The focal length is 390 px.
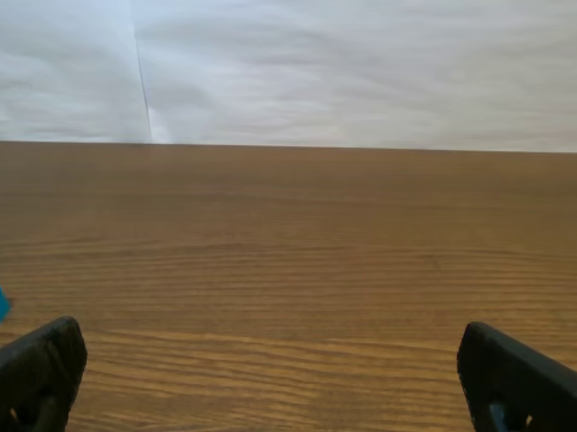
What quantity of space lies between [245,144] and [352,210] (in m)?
0.24

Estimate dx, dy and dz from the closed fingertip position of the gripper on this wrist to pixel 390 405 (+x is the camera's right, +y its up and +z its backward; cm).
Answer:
(7.3, -9.6, -16.8)

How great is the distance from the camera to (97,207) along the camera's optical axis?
0.47 meters

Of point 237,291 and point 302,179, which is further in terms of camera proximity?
point 302,179

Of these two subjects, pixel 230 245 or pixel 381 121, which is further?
pixel 381 121

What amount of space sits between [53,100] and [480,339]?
687mm

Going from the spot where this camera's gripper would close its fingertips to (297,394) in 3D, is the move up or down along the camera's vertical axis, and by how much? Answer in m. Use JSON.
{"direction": "down", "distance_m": 0.092}

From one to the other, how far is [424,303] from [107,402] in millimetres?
265

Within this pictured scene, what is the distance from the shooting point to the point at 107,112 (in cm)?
60.8

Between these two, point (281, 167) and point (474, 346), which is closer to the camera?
point (474, 346)

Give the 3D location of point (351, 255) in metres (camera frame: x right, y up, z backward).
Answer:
(0.064, -0.040, -0.405)

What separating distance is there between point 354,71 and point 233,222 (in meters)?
0.29

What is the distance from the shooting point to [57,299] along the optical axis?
338 millimetres

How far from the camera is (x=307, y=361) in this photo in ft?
0.97

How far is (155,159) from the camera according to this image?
0.59 m

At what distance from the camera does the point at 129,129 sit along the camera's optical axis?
0.62 m

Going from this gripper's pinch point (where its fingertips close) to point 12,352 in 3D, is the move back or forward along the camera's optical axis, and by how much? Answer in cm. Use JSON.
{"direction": "back", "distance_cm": 2.4}

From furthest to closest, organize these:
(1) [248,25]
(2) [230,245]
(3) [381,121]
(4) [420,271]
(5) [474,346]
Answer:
(3) [381,121]
(1) [248,25]
(2) [230,245]
(4) [420,271]
(5) [474,346]

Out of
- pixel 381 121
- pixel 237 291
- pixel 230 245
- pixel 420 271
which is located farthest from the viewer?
pixel 381 121

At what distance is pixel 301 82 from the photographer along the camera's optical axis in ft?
1.90

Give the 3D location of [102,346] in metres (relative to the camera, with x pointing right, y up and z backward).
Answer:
(-0.145, -0.102, -0.298)

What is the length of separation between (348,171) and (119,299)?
0.35 m

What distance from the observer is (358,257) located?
403mm

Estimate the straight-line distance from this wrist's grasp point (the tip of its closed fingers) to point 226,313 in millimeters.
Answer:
244

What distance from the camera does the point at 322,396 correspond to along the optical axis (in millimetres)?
271

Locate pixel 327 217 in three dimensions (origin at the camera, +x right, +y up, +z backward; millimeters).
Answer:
(45, -2, -462)
